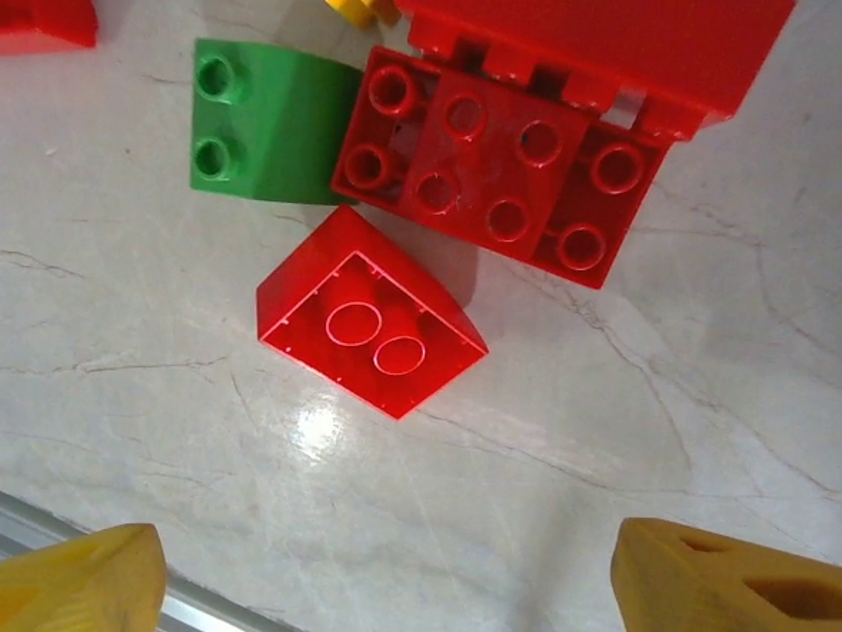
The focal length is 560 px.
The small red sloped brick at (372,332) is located 5.3 cm from the end effector's fingertips.
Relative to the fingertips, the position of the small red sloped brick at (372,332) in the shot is higher.
